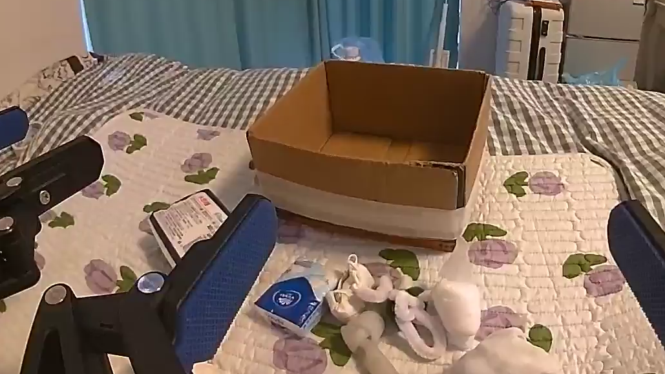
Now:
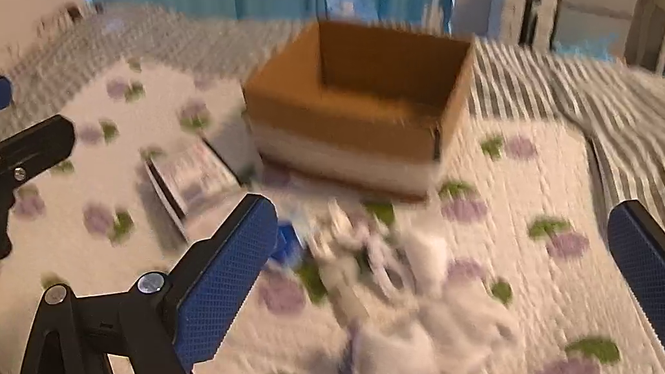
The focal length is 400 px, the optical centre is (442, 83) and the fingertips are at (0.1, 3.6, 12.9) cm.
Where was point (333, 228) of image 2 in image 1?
[353, 282]
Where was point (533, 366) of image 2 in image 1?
out of view
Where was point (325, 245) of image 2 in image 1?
[345, 301]
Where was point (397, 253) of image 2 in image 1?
[425, 305]
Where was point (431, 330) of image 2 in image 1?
out of view
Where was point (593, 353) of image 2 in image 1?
out of view
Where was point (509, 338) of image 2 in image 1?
out of view
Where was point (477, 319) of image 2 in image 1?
[519, 371]
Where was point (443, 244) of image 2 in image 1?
[474, 292]
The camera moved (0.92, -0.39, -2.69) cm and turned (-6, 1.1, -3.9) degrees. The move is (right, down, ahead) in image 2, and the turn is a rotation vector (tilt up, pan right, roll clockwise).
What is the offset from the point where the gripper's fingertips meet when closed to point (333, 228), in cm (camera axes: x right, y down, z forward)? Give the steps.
In image 1: (353, 282)
Lens distortion: too large to triangulate
Depth ≈ 34.2 cm
Right of the camera ≈ -10.0 cm
Down from the camera ≈ 13.4 cm
From the fingertips = (right, down, depth) - fingertips = (-10.0, 13.4, 34.2) - (0.1, 3.6, 12.9) = (-10.1, 9.8, 21.3) cm
Between the fingers? no
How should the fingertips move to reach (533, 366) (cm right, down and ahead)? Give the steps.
In image 1: out of view, so can't triangulate
Depth ≈ 25.5 cm
Right of the camera ≈ 7.3 cm
Down from the camera ≈ 22.7 cm
From the fingertips = (right, down, depth) - fingertips = (7.3, 22.7, 25.5) - (0.1, 3.6, 12.9) = (7.2, 19.1, 12.6) cm
Between the fingers? no
